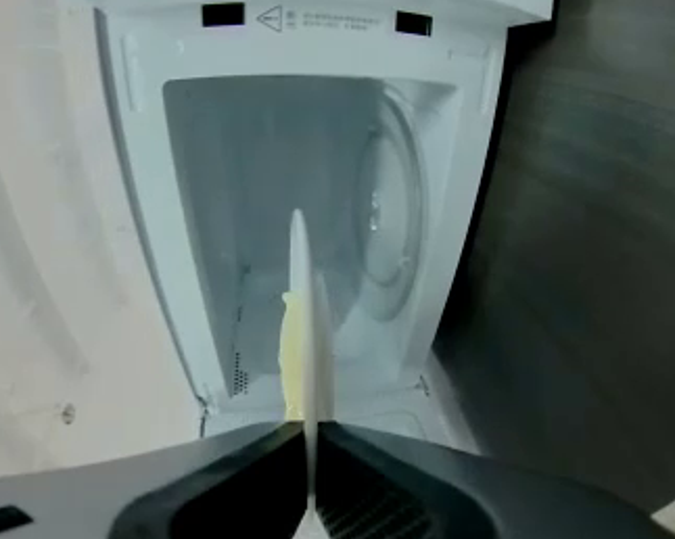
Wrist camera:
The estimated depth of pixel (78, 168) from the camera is 373.2 cm.
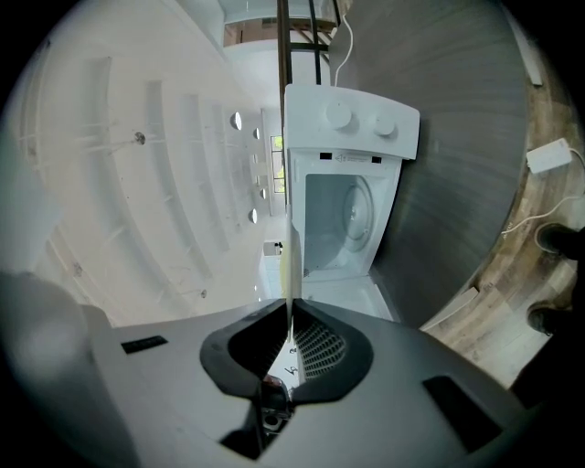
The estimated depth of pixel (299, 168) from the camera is 23.6 cm.
